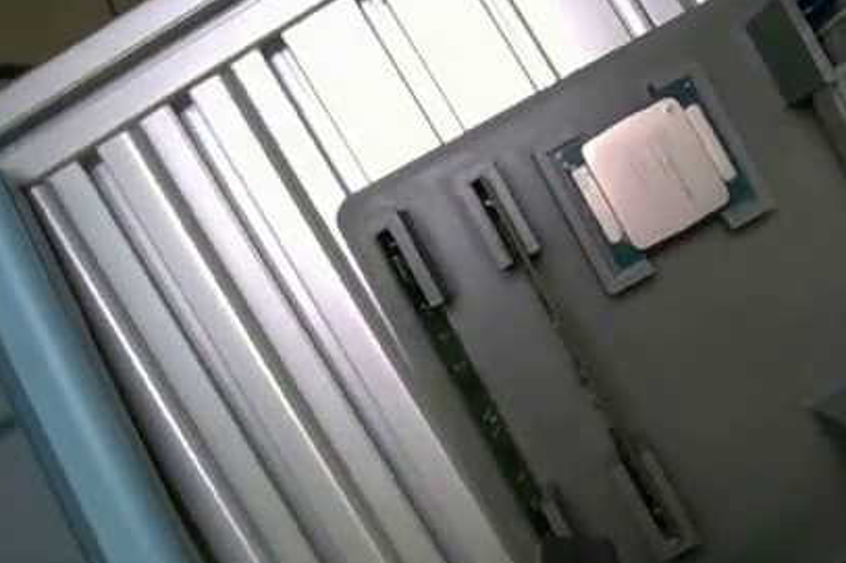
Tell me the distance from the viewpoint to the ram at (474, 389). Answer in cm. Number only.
27.9
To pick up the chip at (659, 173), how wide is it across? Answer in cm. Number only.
3.8
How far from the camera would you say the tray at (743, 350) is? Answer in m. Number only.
0.290
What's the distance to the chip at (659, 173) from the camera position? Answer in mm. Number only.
277
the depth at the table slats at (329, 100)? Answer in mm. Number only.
301
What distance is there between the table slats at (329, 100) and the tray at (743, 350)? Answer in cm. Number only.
17.5
